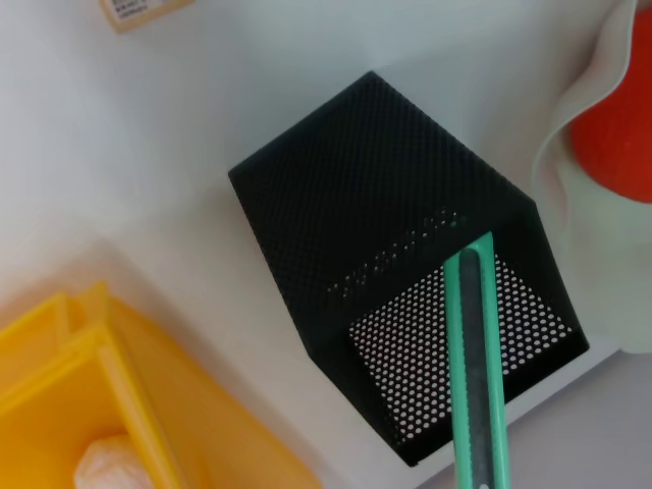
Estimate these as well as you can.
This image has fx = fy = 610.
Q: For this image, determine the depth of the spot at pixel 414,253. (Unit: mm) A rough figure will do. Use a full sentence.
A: Looking through the camera, the spot at pixel 414,253 is about 163 mm away.
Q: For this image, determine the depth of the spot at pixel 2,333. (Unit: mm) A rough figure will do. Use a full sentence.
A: Looking through the camera, the spot at pixel 2,333 is about 218 mm away.
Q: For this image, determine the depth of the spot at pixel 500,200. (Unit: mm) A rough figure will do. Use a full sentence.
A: Looking through the camera, the spot at pixel 500,200 is about 162 mm away.
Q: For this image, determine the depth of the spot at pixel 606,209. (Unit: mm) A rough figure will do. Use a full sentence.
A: Looking through the camera, the spot at pixel 606,209 is about 314 mm away.
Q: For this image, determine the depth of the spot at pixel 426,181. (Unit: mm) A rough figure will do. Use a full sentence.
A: Looking through the camera, the spot at pixel 426,181 is about 181 mm away.
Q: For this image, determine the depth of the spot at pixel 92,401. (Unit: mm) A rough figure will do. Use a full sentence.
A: Looking through the camera, the spot at pixel 92,401 is about 275 mm away.
